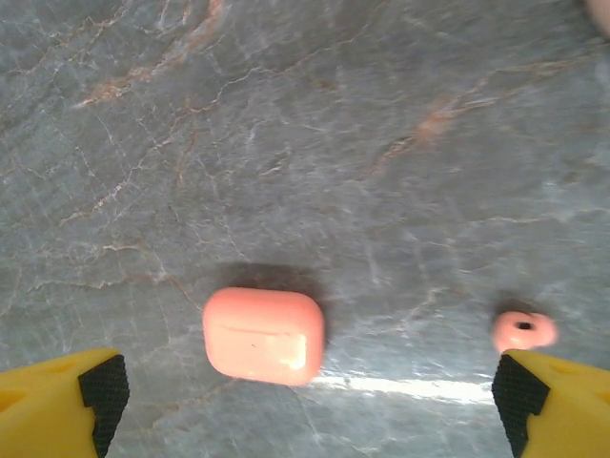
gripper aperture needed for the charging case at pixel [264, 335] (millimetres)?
59 mm, roughly.

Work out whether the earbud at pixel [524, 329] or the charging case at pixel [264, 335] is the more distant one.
The charging case is the more distant one.

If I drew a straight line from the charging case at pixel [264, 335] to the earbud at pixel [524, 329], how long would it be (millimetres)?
roughly 109 mm

